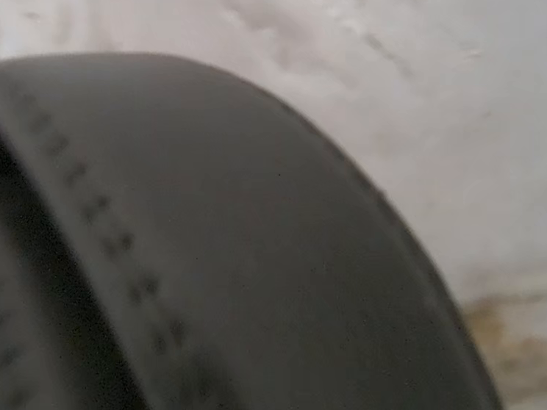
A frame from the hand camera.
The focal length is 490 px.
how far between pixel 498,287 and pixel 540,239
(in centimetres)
approximately 1.1 cm
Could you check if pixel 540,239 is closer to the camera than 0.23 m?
yes
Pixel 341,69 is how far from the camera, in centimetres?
approximately 10.6 cm
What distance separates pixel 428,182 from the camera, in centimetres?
approximately 10.1 cm
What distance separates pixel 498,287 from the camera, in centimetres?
approximately 9.8 cm
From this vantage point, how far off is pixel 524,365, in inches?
approximately 3.8 in
